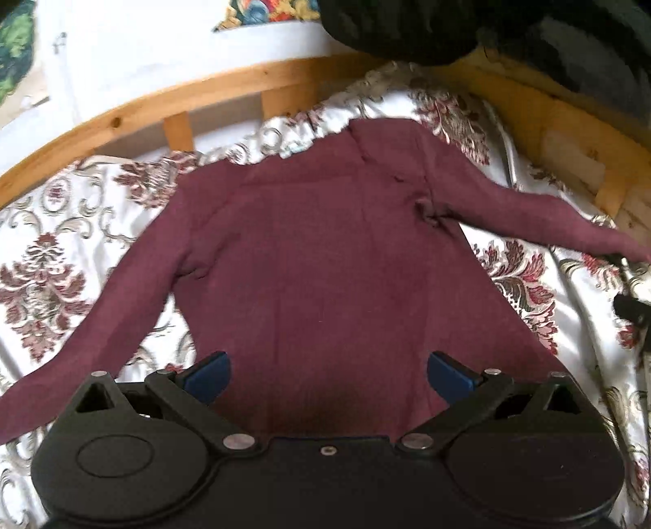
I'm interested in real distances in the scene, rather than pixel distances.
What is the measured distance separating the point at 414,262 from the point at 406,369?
0.424ft

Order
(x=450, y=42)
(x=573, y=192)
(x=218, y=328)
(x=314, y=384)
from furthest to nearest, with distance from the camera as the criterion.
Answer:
(x=573, y=192) > (x=450, y=42) > (x=218, y=328) > (x=314, y=384)

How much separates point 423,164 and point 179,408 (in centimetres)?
40.2

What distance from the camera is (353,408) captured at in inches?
8.93

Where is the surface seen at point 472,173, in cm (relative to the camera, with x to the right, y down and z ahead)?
(19.7, -14.7, 36.8)

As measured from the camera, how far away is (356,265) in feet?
1.09

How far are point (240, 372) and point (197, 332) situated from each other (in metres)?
0.07

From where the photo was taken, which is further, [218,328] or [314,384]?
[218,328]

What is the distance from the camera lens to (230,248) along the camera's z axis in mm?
335

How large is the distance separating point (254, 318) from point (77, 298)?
268 millimetres

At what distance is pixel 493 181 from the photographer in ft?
1.28

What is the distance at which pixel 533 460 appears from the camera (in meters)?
0.04

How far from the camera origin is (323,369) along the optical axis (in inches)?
9.80

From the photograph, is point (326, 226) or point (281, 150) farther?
point (281, 150)

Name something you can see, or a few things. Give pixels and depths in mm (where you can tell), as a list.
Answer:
- maroon sweater (326, 261): 339 mm
- floral bedspread (53, 252)

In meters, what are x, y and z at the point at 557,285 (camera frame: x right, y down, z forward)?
(0.252, 0.006, 0.268)

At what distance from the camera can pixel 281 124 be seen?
0.49 meters

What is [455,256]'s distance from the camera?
1.083ft
